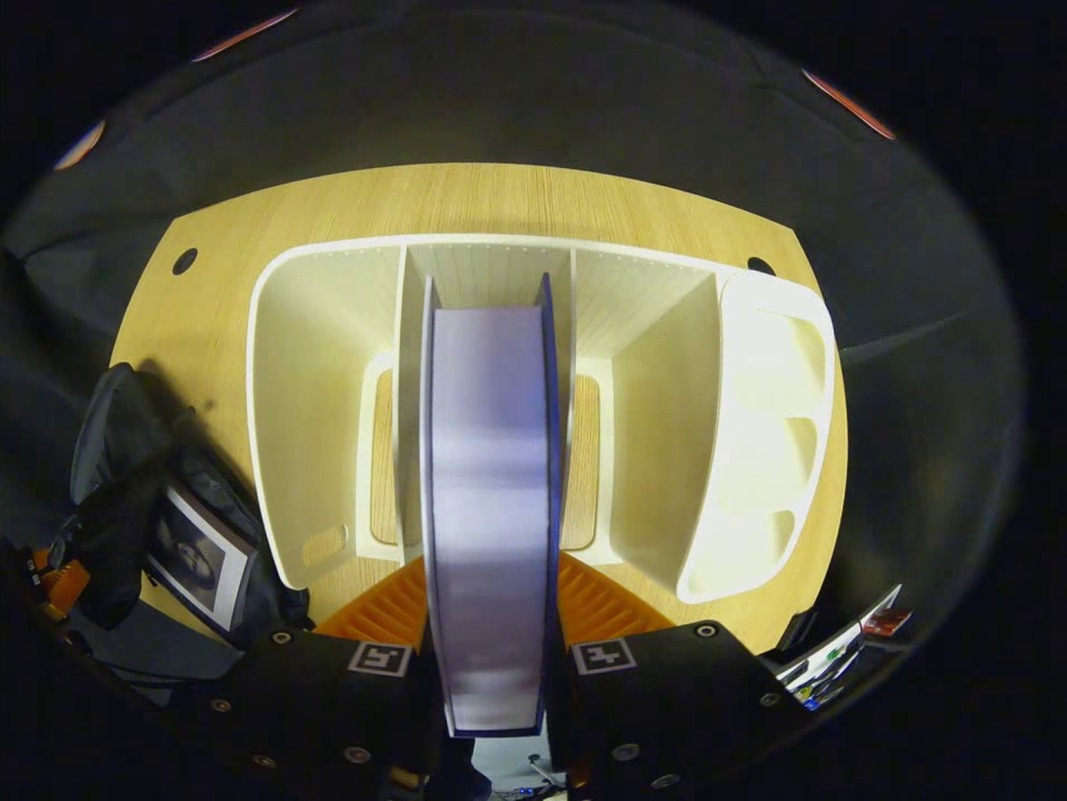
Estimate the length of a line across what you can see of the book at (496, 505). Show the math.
Physical size ≈ 3.8 cm
Endpoints: (423, 507), (562, 504)
Size in the image = √((562 − 423)² + (507 − 504)²) = 139 px
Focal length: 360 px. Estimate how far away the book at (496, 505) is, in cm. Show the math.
Distance from the camera = focal length × physical size / size in the image = 360 × 3.8 / 139 = 9.8 cm
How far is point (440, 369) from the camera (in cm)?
9.6
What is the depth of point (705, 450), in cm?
16.2
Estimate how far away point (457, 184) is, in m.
0.357
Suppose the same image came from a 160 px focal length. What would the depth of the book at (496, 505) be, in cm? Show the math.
Distance from the camera = focal length × physical size / size in the image = 160 × 3.8 / 139 = 4.4 cm
